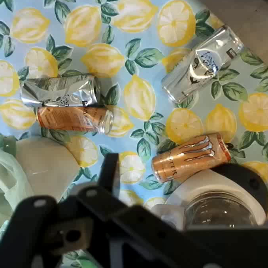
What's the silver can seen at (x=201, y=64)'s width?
The width of the silver can seen at (x=201, y=64) is 6.2 centimetres.

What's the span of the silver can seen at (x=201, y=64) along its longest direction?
The estimate for the length of the silver can seen at (x=201, y=64) is 15.1 centimetres.

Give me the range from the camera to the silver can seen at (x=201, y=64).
Measured from the camera, the silver can seen at (x=201, y=64) is 49.8 centimetres away.

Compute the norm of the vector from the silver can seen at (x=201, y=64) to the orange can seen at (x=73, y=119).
From the silver can seen at (x=201, y=64) to the orange can seen at (x=73, y=119) it is 28.3 centimetres.

